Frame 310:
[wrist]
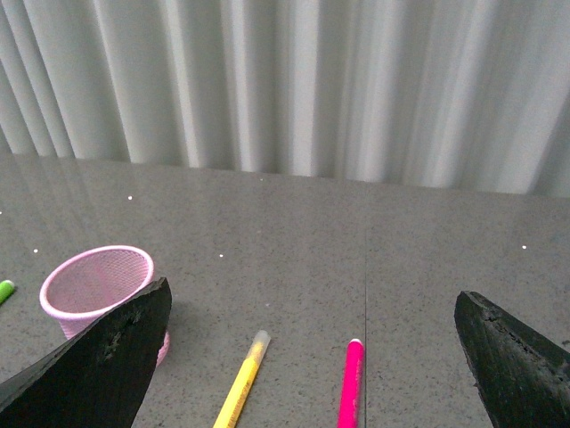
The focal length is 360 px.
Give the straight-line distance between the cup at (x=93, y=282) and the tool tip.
around 30 centimeters
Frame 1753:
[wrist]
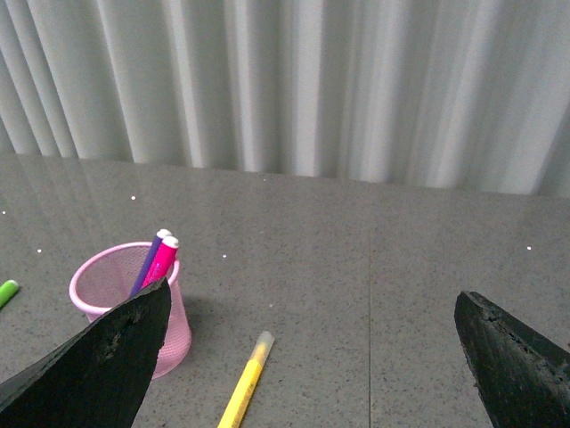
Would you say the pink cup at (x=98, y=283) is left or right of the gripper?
left
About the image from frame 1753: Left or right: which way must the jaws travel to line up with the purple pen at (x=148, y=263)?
left
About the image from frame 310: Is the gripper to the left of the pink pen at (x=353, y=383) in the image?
yes
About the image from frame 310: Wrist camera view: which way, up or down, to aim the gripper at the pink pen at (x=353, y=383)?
down
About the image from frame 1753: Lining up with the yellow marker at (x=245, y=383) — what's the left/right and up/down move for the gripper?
left 4 centimeters, down 21 centimeters
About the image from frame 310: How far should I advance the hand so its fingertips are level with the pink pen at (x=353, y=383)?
around 12 centimeters
